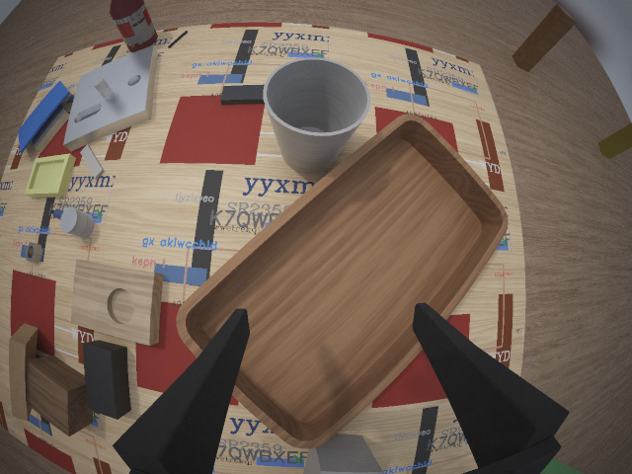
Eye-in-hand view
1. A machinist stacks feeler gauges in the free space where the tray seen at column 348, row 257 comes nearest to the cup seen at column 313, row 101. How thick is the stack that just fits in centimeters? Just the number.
1
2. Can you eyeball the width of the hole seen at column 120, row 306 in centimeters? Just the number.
4
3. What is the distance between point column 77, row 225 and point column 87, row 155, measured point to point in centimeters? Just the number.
11
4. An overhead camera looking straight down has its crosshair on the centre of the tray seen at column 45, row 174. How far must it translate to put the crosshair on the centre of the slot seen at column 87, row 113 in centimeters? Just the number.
11
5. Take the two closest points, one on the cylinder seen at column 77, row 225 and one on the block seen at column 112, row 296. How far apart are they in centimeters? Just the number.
3
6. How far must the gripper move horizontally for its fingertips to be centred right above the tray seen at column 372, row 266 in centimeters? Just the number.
6
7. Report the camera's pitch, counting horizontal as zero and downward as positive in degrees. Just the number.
77
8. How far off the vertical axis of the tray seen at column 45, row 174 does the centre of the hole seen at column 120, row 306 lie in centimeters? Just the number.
24
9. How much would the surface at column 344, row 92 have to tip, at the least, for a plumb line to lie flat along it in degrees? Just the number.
8
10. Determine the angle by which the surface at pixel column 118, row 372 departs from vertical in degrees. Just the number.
0
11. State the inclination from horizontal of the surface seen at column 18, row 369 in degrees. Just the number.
37
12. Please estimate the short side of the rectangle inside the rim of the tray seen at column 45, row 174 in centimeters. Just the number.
4
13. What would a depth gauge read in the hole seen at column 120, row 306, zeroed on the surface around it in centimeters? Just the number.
1
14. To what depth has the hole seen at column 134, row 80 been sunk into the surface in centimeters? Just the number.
1
